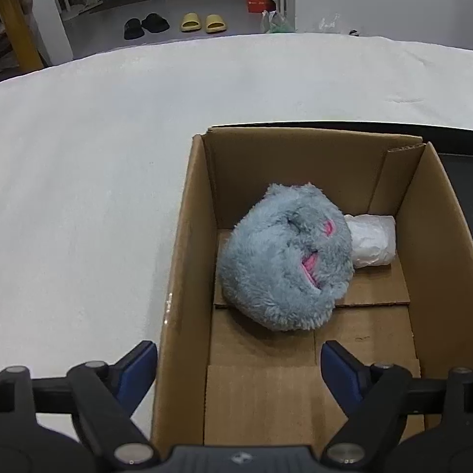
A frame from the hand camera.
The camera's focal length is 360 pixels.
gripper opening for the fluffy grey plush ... 3 inches
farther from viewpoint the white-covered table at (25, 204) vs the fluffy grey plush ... the white-covered table
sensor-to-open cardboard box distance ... 7 inches
